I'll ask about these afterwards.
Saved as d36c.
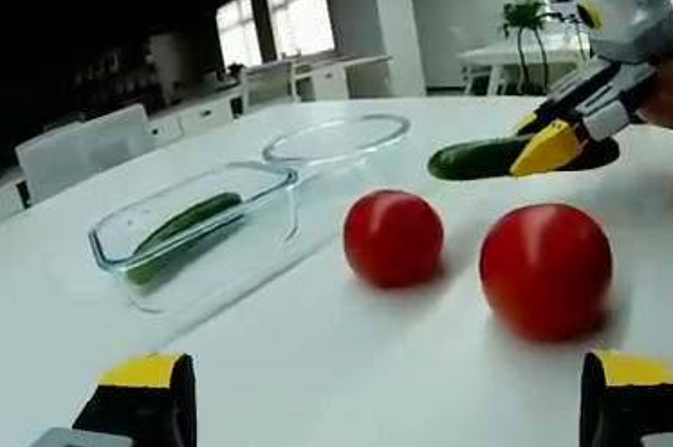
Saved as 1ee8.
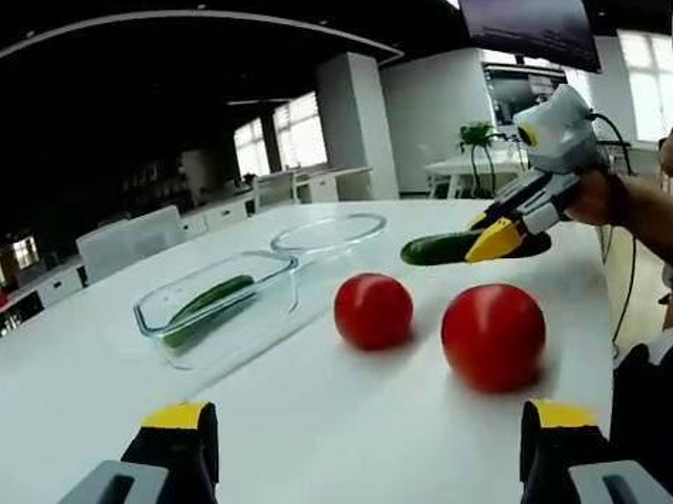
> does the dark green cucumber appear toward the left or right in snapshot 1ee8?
right
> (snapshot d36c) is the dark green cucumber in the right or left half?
right
